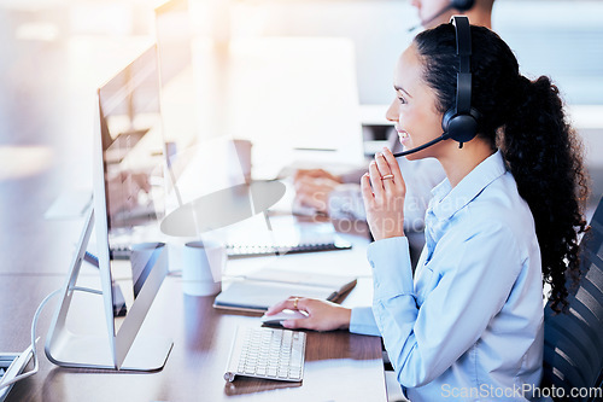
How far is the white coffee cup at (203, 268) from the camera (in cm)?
257.8
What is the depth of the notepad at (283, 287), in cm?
261.1
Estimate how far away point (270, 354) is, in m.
2.349
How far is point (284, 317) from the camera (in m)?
2.468
